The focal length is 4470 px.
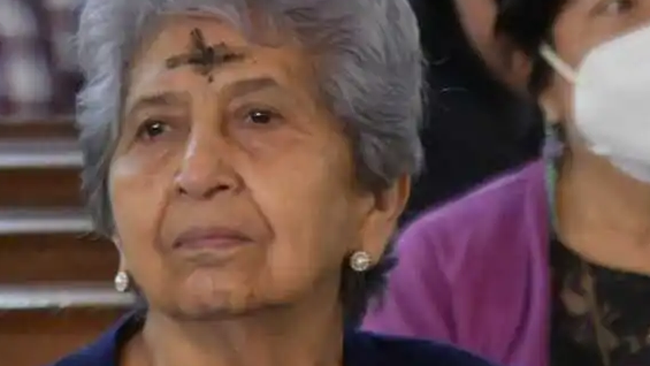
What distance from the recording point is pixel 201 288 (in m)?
2.59

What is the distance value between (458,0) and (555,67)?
734 millimetres

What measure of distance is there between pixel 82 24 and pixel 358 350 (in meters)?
0.27

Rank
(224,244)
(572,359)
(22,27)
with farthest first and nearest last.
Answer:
1. (22,27)
2. (572,359)
3. (224,244)

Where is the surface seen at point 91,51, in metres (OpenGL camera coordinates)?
(-0.14, 0.08, -2.75)

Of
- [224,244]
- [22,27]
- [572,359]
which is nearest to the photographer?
[224,244]

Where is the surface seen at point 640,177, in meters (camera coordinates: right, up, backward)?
(0.25, 0.00, -3.50)

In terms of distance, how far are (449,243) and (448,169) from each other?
0.71 meters

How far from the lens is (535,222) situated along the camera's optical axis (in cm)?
354

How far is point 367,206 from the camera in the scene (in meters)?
2.78

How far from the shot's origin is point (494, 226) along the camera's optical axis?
3.55 metres

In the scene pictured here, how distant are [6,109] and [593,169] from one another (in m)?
3.43

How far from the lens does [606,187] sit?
357 cm

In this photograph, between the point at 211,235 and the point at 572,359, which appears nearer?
the point at 211,235

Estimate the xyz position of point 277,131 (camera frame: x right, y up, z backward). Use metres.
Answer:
(-0.03, 0.03, -2.66)

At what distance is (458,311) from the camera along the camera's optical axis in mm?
3508

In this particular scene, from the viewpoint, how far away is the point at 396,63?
2.75 metres

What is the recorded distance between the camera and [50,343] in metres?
4.54

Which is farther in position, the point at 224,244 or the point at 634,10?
the point at 634,10

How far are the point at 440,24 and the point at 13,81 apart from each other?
2.53 m

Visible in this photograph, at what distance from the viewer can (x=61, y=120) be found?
6156 mm

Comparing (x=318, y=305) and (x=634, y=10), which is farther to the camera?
(x=634, y=10)

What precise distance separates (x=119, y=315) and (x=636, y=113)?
1.14 m
